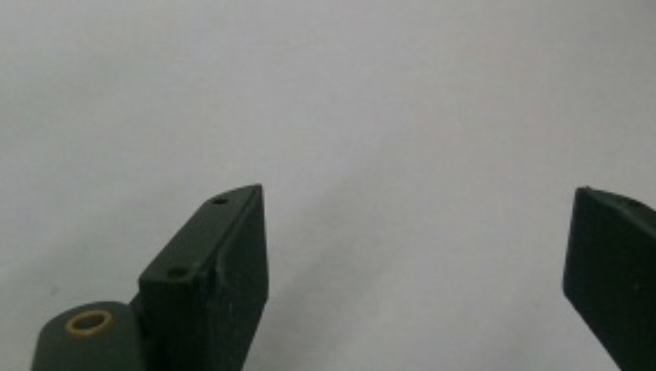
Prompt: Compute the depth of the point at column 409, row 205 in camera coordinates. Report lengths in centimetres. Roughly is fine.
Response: 17 cm

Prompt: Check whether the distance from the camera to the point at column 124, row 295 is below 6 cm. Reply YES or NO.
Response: NO

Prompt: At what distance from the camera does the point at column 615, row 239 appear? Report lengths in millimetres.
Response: 87 mm

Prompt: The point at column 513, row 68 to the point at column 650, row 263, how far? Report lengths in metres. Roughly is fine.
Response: 0.15 m

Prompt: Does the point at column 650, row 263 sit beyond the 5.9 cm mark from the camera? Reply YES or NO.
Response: YES

